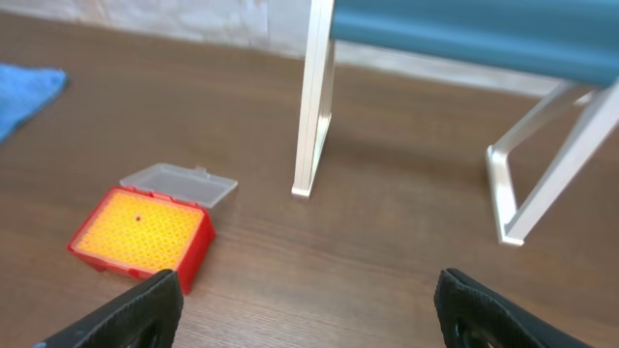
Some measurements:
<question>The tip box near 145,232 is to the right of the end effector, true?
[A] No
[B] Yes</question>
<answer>A</answer>
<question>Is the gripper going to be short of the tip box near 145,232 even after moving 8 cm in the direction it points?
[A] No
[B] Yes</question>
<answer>B</answer>
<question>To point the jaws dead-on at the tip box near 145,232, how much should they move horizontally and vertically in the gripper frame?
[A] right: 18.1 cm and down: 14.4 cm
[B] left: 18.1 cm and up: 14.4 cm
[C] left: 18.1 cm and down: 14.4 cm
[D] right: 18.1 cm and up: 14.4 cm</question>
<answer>C</answer>
